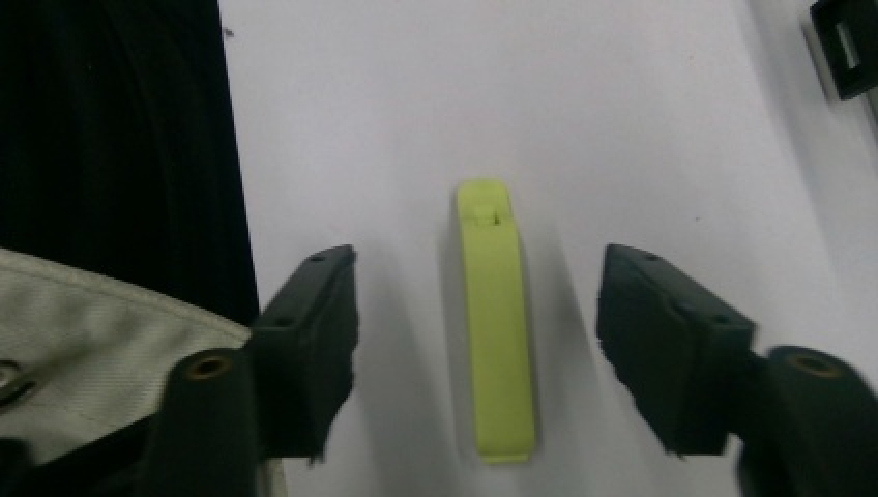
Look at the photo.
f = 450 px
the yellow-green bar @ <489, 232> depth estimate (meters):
0.11
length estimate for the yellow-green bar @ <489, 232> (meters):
0.07
